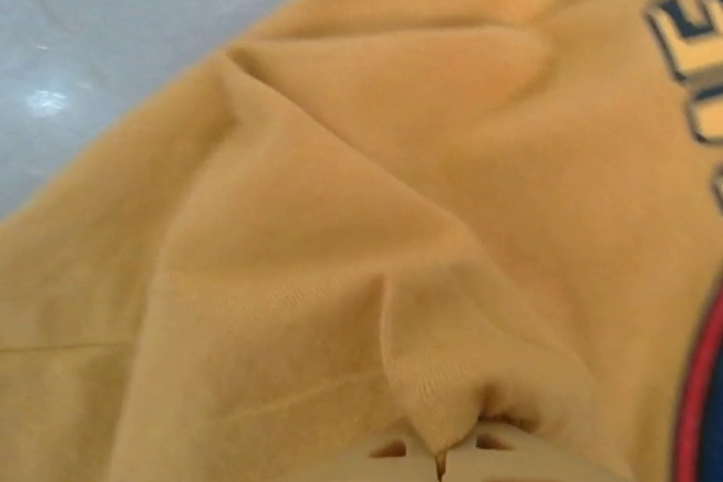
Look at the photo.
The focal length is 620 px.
- Advancing 5 centimeters: do the gripper fingertips stop short of the t-shirt at (329, 207)?
= no
- is the gripper left of the t-shirt at (329, 207)?
= no
